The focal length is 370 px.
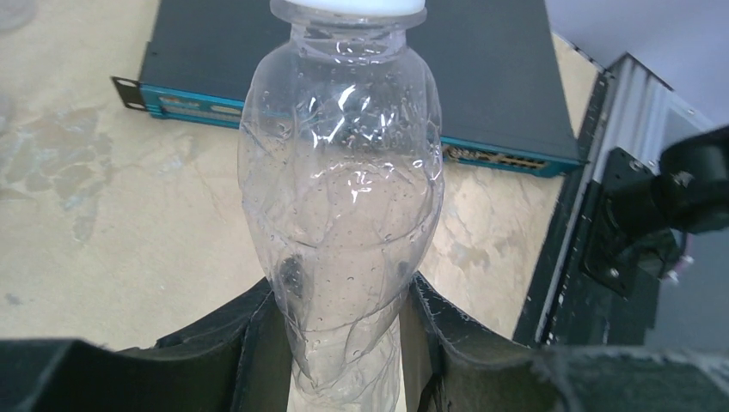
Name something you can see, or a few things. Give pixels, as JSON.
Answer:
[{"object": "clear bottle", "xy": [344, 171]}]

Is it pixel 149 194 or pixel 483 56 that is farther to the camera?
pixel 483 56

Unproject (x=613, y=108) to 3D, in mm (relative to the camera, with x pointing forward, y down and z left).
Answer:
(537, -145, -357)

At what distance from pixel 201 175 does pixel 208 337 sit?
0.913 feet

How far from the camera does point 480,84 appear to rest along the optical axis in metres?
0.41

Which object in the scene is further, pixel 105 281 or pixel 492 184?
pixel 492 184

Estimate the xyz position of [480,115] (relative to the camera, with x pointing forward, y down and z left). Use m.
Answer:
(0.392, -0.098, -0.118)

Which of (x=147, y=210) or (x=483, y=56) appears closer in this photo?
(x=147, y=210)

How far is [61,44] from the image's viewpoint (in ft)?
1.05

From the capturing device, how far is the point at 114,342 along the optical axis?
265 millimetres

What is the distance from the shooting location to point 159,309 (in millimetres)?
280

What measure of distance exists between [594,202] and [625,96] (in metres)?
0.22

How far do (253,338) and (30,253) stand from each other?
0.29 meters

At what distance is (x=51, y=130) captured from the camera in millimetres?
296

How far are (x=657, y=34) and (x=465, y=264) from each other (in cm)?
48.7

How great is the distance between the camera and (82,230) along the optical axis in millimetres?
281

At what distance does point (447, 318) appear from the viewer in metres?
0.09

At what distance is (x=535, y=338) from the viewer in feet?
1.23
